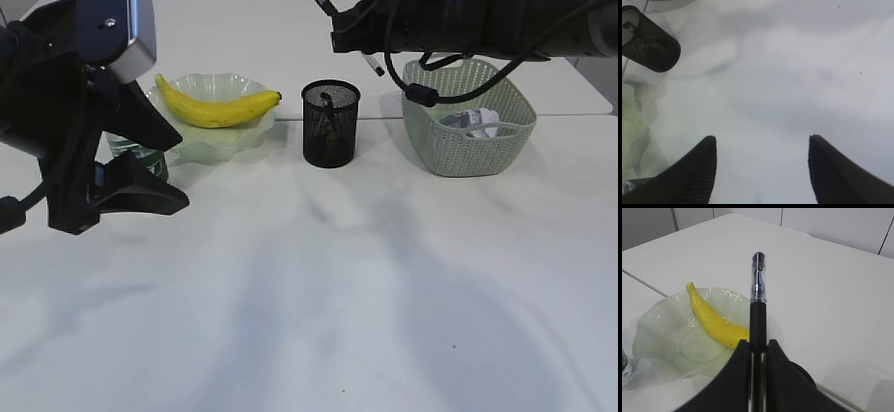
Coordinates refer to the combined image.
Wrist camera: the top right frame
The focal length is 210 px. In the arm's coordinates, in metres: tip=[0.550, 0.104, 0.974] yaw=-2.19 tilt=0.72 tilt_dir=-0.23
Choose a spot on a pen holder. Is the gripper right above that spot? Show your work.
Pen holder: at (649, 45)
Going straight down, the gripper lands at: (803, 154)
Offset right in the image ~ -0.249 m
Offset up in the image ~ 0.184 m
Image right, in the arm's axes = (cos(yaw), sin(yaw)) = (cos(-2.19), sin(-2.19)) = (-0.580, -0.814)
Image up, in the arm's axes = (-sin(yaw), cos(yaw)) = (0.814, -0.580)
Move = offset right * image right + offset up * image up = -0.249 * (-0.580, -0.814) + 0.184 * (0.814, -0.580) = (0.294, 0.096) m
Target = tip + move = (0.550, 0.104) + (0.294, 0.096) = (0.844, 0.200) m
Distance to move = sqrt(0.294**2 + 0.096**2) = 0.309 m
Lined up (within 0.02 m)? 0.309 >= 0.02, so no
